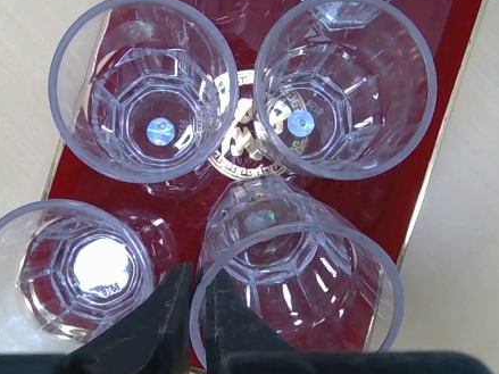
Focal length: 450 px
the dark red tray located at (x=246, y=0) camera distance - 9 in.
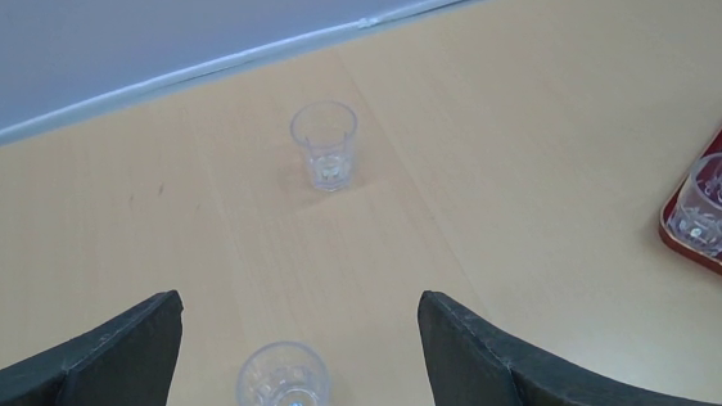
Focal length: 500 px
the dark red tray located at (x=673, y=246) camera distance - 17 in.
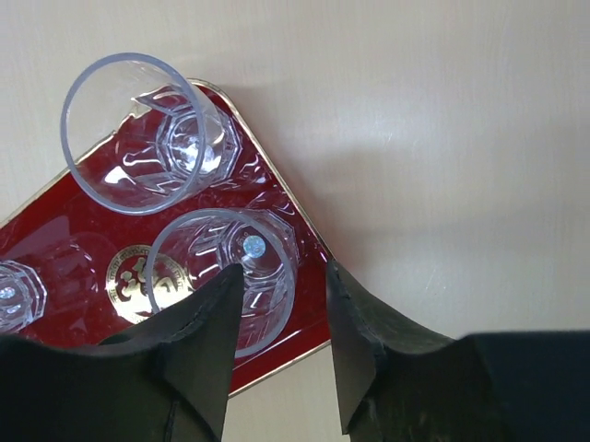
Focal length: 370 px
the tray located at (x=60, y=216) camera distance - 9 in.
